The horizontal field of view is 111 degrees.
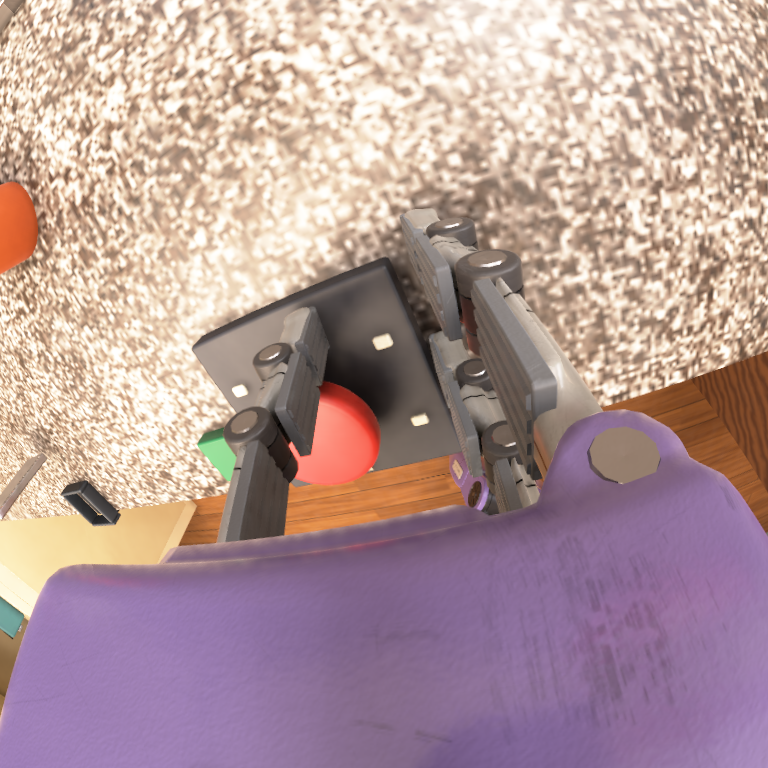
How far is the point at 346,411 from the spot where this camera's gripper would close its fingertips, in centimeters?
3.1

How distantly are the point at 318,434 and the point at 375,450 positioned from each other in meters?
0.025

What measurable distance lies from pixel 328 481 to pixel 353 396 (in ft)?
0.154

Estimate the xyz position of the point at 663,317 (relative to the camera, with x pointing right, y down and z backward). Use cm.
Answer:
(13.4, -3.2, -15.6)

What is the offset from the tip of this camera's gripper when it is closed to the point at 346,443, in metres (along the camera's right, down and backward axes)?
(-0.011, 0.042, -0.016)

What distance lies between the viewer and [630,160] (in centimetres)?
11.9

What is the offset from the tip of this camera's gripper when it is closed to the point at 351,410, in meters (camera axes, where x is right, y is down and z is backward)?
(-0.008, 0.028, -0.007)

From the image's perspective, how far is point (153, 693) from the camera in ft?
0.075

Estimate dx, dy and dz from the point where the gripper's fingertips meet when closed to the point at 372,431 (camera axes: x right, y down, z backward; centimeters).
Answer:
(0.0, 3.7, -1.3)

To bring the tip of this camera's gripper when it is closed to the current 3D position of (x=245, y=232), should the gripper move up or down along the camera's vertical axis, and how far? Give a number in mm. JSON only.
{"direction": "up", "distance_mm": 48}

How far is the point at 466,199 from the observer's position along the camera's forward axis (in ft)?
0.459

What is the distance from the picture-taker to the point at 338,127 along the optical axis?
0.128 metres

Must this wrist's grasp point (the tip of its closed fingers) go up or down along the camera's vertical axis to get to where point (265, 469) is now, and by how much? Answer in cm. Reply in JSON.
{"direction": "down", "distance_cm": 3.9}

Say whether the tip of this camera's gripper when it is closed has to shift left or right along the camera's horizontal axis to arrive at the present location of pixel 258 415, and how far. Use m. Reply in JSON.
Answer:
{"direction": "left", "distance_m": 0.030}

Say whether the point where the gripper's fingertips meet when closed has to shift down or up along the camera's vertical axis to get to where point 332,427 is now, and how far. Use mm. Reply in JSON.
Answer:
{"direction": "down", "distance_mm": 35}

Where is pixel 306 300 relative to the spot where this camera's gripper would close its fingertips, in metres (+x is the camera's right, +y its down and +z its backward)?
(-0.028, -0.017, -0.013)

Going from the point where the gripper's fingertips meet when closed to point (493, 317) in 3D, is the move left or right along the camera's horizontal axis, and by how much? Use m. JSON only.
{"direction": "right", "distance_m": 0.023}

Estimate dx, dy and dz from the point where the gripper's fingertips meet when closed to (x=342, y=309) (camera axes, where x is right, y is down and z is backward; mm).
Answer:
(-13, -13, -14)

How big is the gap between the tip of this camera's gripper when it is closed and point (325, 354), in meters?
0.024
